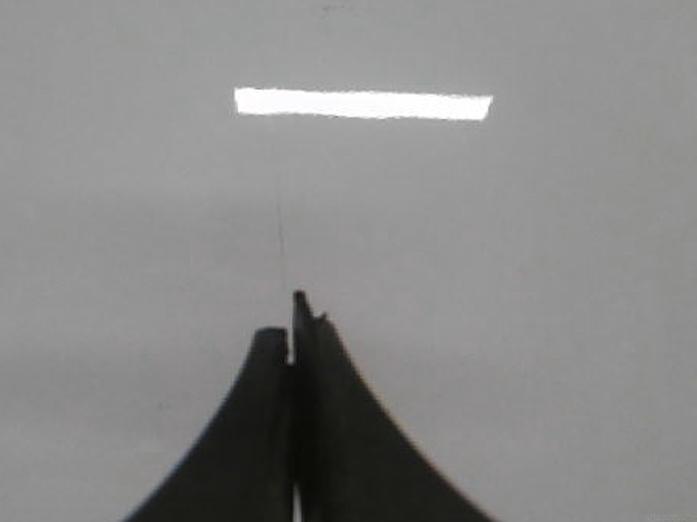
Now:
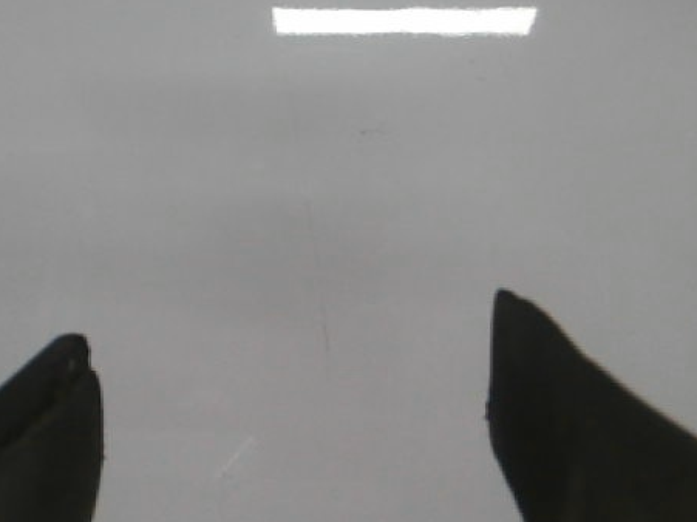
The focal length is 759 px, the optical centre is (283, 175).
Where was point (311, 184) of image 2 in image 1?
[265, 62]
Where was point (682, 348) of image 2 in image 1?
[676, 237]
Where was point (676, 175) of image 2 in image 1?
[661, 53]
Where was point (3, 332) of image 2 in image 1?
out of view
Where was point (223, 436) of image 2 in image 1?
[157, 344]
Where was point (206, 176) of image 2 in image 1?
[149, 55]
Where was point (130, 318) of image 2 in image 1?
[55, 213]
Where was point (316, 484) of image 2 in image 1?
hidden
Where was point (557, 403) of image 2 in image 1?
on the gripper
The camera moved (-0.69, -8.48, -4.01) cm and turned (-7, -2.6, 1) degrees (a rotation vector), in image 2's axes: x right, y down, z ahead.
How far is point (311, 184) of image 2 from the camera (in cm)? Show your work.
Match in image 1: (265, 62)
Lens distortion: small
Corrected for the turn = (265, 62) rotated by (7, 2.6, -1) degrees = (297, -35)
Parallax in y = -35 − 184 = -219 px
Pixels from centre = -35 − 175 = -210 px
Depth = (focal length × move down − pixels from centre × move ahead) ÷ parallax = (759 × (-8.48) − (-210) × (-4.01)) ÷ (-219) = (-6436.32 − 842.1) ÷ (-219) = -7278.42 ÷ (-219) = 33.2 cm
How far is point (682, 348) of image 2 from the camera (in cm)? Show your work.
Match in image 1: (676, 237)
Lens distortion: small
Corrected for the turn = (676, 237) rotated by (7, 2.6, -1) degrees = (720, 137)
Parallax in y = 137 − 348 = -211 px
Pixels from centre = 137 − 175 = -38 px
Depth = (focal length × move down − pixels from centre × move ahead) ÷ parallax = (759 × (-8.48) − (-38) × (-4.01)) ÷ (-211) = (-6436.32 − 152.38) ÷ (-211) = -6588.7 ÷ (-211) = 31.2 cm
